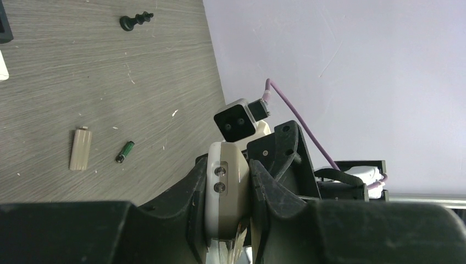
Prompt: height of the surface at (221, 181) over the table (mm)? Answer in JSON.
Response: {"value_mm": 281}

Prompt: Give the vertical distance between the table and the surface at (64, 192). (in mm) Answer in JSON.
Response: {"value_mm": 0}

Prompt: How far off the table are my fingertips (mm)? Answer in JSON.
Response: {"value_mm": 268}

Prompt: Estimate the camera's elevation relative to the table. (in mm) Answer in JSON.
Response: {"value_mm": 330}

